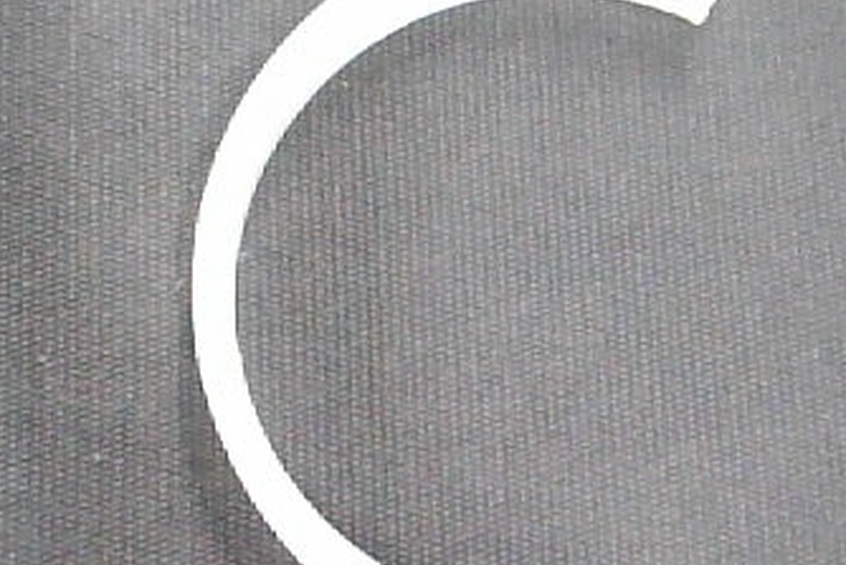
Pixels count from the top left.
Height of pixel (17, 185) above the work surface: 0 centimeters
